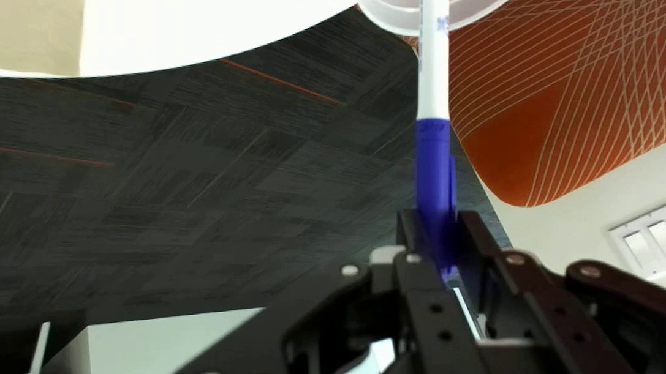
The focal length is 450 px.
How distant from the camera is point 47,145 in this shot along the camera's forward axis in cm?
136.4

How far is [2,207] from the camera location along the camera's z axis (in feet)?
5.109

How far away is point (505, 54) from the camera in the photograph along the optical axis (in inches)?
28.54

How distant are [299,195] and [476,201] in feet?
4.513

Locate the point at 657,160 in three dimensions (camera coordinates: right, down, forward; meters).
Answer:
(0.599, -0.050, 0.801)

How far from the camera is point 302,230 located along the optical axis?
2.438 m

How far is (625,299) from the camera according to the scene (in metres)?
0.105

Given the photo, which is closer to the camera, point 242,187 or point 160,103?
point 160,103

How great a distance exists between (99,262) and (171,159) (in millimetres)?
828

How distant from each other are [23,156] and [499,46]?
1.354m

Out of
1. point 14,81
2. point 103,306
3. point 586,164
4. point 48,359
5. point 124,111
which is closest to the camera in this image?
point 586,164

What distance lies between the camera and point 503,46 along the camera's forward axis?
72.5 cm

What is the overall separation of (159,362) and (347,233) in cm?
136.1

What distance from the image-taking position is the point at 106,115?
1319 millimetres

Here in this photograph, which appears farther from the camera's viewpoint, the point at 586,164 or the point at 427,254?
the point at 586,164

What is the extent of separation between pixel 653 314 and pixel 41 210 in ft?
6.171

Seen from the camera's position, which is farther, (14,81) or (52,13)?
(14,81)

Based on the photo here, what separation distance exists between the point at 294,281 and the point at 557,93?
241.5cm

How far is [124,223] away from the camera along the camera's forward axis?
1851 millimetres

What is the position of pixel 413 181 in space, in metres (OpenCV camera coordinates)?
(0.422, -0.029, 2.337)

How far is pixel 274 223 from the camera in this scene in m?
2.260

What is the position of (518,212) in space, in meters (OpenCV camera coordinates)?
(0.409, 0.055, 0.970)

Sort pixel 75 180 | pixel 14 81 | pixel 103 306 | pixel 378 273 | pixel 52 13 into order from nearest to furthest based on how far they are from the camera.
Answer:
pixel 378 273, pixel 52 13, pixel 14 81, pixel 75 180, pixel 103 306
